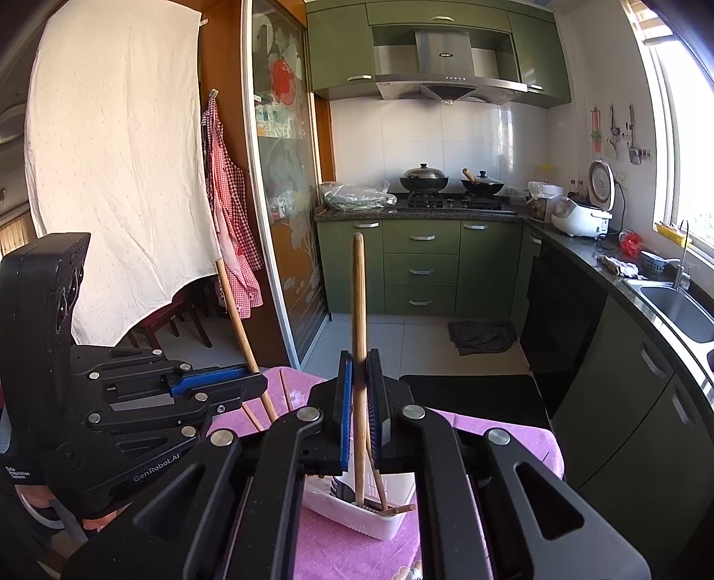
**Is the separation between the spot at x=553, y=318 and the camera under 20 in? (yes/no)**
no

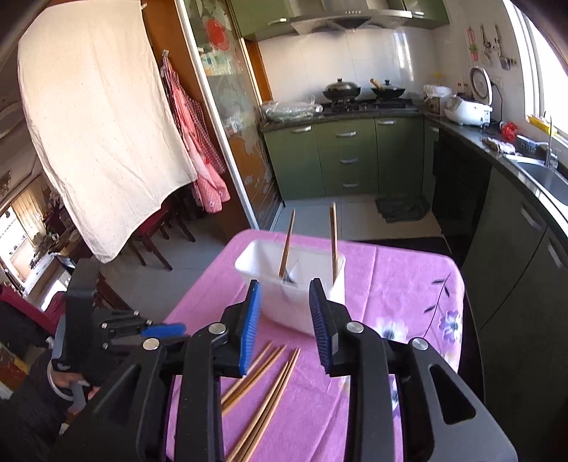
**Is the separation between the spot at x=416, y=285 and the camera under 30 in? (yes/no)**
yes

